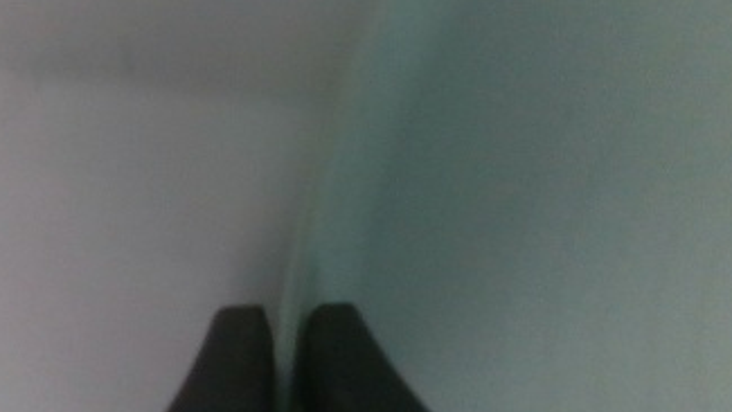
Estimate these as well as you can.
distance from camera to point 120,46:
0.12 meters
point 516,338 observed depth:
0.14 meters
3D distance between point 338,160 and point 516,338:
0.03 meters
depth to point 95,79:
0.12 meters
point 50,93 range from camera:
0.12 meters
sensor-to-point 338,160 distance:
0.13 meters
